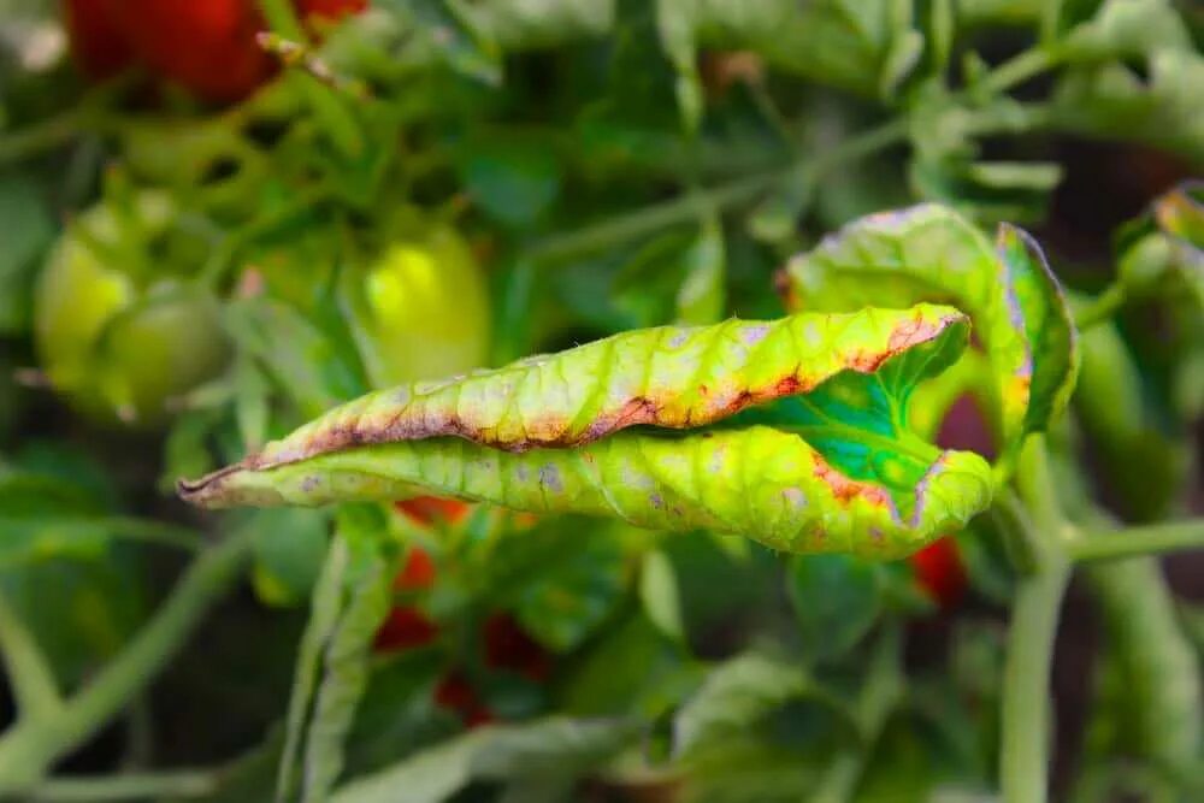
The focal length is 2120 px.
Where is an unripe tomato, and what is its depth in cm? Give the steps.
Pixel: (121, 323)
Edges: (77, 219), (164, 417)
Size in the image = √((164 − 77)² + (417 − 219)²) = 216 px
Real size ≈ 5.0 cm
Distance = focal length × real size ÷ size in the image = 2120 × 5.0 ÷ 216 = 49.1 cm
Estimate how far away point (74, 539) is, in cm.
47.6
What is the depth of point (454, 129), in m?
0.489
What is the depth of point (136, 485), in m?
0.586
